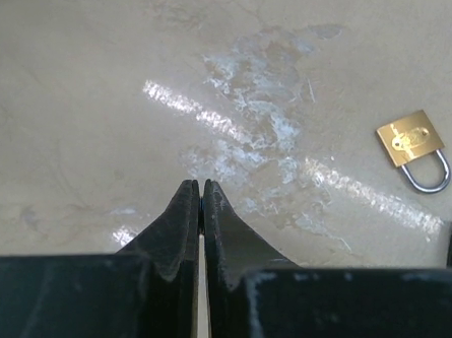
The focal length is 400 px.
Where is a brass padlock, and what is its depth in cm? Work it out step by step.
Position in the image: (408, 139)
Opposite edges: (400, 120), (438, 191)
Size in the image = √((438 − 400)² + (191 − 120)²) = 81 px
True size ≈ 5.6 cm
Depth = focal length × true size ÷ size in the image = 400 × 5.6 ÷ 81 = 27.7 cm
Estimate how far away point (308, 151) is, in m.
0.31
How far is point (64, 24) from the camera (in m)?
0.39
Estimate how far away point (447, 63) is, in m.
0.30
